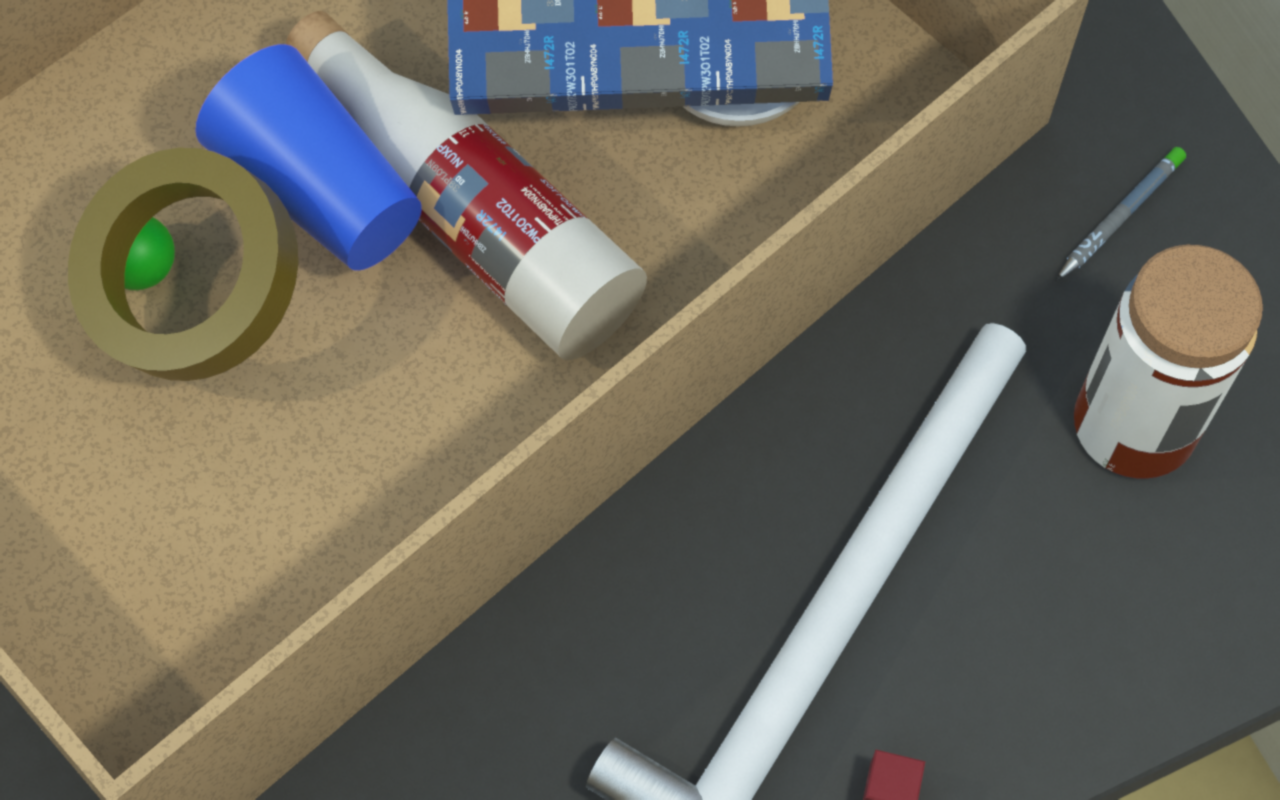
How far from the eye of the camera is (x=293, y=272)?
105.0 centimetres

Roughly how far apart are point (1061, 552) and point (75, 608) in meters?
0.479

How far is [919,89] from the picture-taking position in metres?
1.176

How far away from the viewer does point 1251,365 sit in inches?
43.62

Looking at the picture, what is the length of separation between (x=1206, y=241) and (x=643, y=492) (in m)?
0.330

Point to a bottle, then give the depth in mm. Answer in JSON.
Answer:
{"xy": [482, 198], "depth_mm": 1075}

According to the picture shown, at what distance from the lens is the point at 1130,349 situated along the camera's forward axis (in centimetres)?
98.4

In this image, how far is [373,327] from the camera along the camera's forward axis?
110.8 centimetres

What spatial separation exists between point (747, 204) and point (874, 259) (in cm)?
7.6

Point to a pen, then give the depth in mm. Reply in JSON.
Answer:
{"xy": [1123, 211], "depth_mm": 1138}

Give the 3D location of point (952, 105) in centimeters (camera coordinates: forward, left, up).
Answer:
(103.4, -14.9, 14.1)

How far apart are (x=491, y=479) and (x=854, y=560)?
193 mm

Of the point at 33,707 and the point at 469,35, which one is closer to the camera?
the point at 33,707

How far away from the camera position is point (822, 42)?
107.5 centimetres

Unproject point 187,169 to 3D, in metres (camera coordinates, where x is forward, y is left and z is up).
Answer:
(1.054, 0.220, 0.112)

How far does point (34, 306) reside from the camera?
3.645ft

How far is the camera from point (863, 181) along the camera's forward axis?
1.017 meters

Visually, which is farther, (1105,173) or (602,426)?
(1105,173)
